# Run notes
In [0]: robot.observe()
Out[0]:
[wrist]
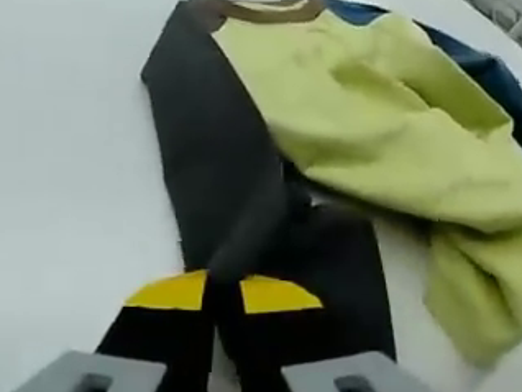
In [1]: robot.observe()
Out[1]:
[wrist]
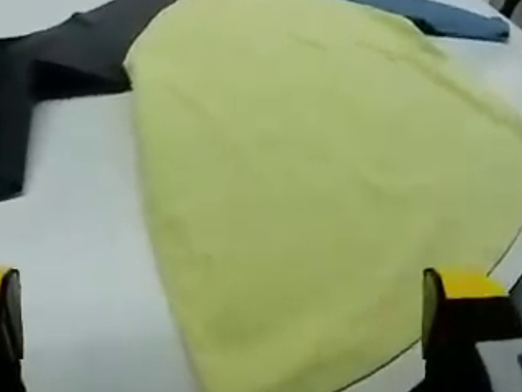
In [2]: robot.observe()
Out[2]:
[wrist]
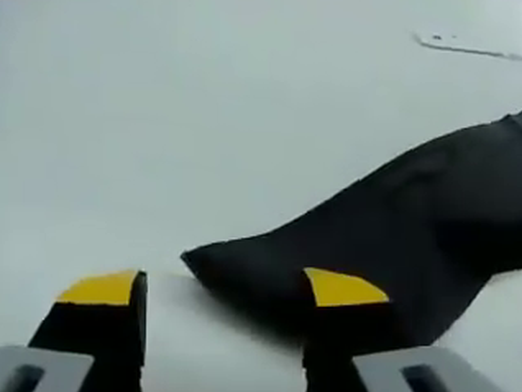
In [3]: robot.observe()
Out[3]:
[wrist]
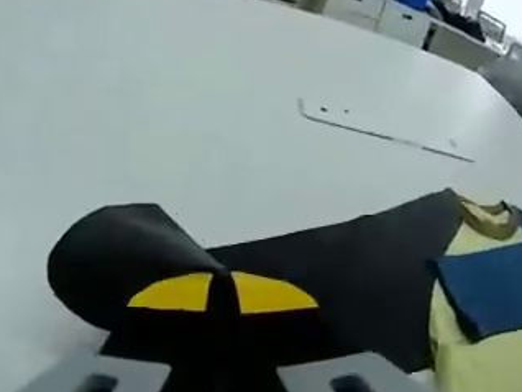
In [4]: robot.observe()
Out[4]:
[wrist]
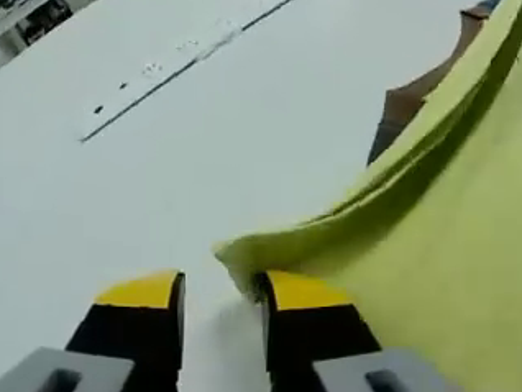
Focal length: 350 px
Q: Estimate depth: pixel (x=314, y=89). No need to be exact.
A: 21 cm
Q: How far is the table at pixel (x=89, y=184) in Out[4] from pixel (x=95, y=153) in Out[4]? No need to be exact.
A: 3 cm
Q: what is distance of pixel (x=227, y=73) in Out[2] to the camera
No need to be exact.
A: 33 cm
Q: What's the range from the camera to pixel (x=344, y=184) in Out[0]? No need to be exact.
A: 18 cm
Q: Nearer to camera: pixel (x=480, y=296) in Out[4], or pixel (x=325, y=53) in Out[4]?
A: pixel (x=480, y=296) in Out[4]
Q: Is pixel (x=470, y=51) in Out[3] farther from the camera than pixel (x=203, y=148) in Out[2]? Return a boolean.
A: true
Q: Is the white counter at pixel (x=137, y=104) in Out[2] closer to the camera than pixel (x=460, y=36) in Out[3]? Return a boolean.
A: true
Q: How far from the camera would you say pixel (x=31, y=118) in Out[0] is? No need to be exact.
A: 18 cm
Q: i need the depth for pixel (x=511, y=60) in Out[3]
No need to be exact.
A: 209 cm
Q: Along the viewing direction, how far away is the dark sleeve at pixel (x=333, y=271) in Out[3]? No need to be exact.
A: 25 cm
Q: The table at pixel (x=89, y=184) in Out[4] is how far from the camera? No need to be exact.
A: 22 cm
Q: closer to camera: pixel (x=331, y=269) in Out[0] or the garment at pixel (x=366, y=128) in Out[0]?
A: pixel (x=331, y=269) in Out[0]
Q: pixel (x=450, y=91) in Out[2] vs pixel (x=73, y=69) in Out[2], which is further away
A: pixel (x=73, y=69) in Out[2]
